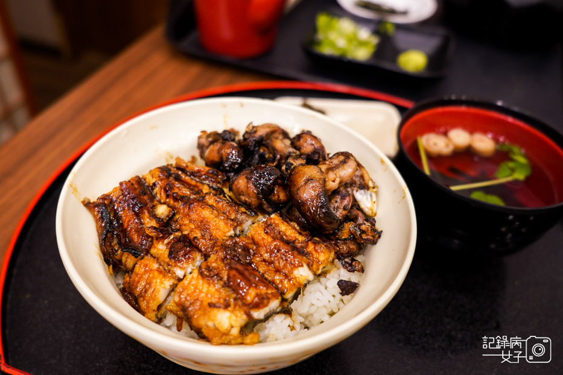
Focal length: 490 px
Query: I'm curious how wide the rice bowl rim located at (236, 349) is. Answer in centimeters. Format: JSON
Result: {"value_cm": 14}
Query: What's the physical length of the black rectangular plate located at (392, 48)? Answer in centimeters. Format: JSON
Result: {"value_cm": 15}
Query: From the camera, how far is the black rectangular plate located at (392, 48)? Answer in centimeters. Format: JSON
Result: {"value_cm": 51}
